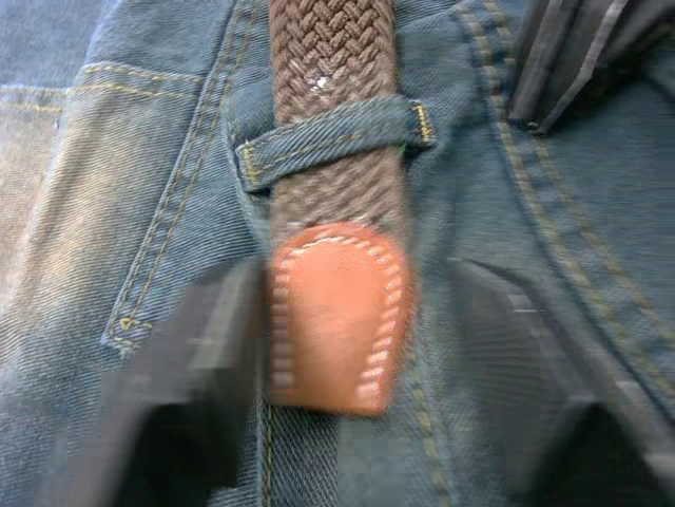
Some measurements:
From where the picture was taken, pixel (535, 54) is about 10.0 centimeters away.
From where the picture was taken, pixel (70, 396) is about 11.2 centimeters away.
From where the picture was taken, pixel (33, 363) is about 11.5 centimeters away.
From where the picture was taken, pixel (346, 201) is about 10.4 centimeters away.
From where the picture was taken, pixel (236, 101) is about 12.8 centimeters away.
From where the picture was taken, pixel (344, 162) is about 10.6 centimeters away.
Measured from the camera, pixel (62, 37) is 17.9 centimeters away.
